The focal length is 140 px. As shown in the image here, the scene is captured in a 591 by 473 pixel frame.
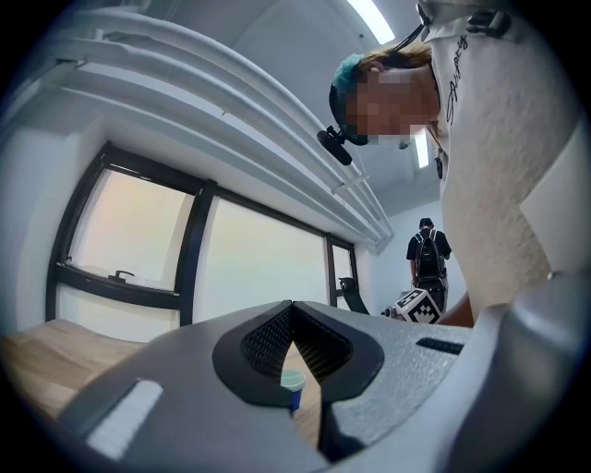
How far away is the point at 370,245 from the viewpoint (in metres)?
2.744

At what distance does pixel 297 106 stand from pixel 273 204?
2.834 ft

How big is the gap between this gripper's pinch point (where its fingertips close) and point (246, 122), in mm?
1040

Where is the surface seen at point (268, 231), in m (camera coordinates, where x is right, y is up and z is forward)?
(-0.245, 0.005, 1.379)

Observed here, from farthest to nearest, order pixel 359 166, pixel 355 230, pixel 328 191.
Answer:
pixel 359 166, pixel 355 230, pixel 328 191

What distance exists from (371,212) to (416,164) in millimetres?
1942

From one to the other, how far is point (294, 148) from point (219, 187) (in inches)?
26.99

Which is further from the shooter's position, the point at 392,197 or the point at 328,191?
the point at 392,197

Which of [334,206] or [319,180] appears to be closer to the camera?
[319,180]

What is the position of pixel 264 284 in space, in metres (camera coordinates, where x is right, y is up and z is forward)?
(-0.251, -0.465, 1.185)

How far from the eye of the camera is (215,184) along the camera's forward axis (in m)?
1.009

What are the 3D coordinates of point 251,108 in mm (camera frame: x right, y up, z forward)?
(-254, 764, 679)

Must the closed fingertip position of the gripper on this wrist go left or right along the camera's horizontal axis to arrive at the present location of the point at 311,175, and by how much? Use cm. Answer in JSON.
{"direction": "right", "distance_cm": 17.5}

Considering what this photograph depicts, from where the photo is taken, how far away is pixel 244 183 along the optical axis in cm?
105.1

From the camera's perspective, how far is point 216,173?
3.032 feet

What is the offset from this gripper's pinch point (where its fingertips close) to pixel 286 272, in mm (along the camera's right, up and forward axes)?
(-70, -368, 1285)

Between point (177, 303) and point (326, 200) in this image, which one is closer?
point (177, 303)

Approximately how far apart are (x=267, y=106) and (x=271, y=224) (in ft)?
3.369

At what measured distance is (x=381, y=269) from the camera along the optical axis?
282.8 cm

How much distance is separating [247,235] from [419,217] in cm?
350.0

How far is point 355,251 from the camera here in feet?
8.464

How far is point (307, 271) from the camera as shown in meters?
1.627

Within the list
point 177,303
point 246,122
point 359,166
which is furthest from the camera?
point 359,166

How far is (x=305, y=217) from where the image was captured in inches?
63.29

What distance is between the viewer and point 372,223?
2231 millimetres

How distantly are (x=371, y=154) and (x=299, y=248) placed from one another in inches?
91.19

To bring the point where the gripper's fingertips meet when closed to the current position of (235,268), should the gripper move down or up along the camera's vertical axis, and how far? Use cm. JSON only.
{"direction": "down", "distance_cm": 23.6}
